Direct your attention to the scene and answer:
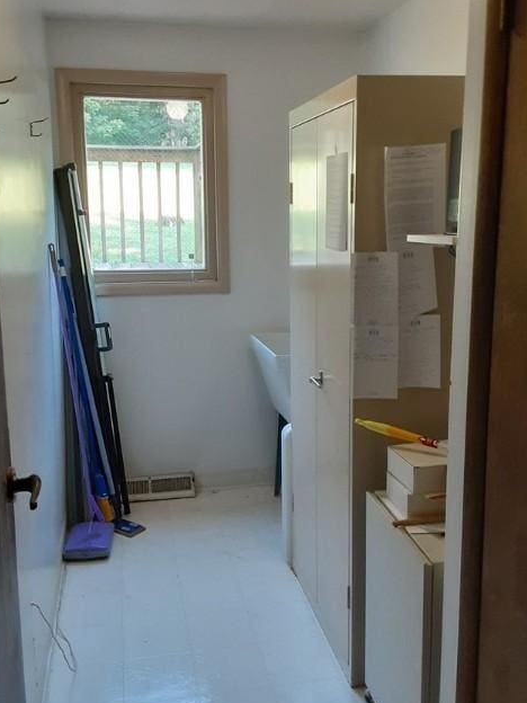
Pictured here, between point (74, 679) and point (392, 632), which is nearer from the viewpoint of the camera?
point (392, 632)

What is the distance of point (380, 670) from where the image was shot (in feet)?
6.57

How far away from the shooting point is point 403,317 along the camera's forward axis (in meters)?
2.02

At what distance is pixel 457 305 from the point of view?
1.24 meters

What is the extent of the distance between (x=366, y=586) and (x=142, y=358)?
6.21ft

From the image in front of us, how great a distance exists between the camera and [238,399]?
3.76 m

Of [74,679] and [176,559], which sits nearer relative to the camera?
[74,679]

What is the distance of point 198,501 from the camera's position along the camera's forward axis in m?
3.68

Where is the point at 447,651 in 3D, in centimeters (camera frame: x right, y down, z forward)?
(36, 58, 134)

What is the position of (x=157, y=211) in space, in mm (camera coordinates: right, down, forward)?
(-557, -734, 3574)

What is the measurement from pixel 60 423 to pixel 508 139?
8.28 feet

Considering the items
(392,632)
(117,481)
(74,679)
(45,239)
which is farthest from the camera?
(117,481)

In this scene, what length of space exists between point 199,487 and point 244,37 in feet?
7.78

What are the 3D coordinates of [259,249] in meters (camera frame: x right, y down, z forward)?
(-0.02, -0.54, 3.65)

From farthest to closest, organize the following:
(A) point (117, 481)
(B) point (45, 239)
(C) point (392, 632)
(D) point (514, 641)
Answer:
(A) point (117, 481) → (B) point (45, 239) → (C) point (392, 632) → (D) point (514, 641)

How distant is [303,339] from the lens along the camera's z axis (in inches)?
101

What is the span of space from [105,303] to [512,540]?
2.76m

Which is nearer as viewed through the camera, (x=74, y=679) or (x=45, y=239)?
(x=74, y=679)

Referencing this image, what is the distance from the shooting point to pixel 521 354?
1.04 m

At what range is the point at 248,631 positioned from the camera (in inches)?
99.6

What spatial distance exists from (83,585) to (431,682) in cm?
164

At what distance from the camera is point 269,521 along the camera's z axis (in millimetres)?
3460

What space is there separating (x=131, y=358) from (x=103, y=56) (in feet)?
4.90
